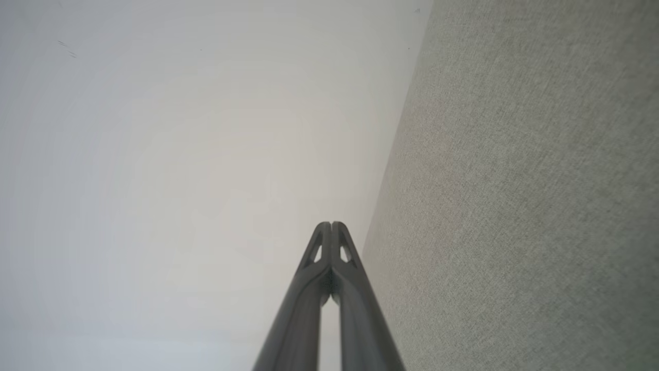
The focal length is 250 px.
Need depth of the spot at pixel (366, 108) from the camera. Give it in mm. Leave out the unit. 563
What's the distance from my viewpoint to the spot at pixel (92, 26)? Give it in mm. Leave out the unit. 418
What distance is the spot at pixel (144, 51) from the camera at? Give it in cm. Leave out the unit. 45.0
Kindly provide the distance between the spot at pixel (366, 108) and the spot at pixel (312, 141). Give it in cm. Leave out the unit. 14.2
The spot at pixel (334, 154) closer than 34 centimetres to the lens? no
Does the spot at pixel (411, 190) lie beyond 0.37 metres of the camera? no
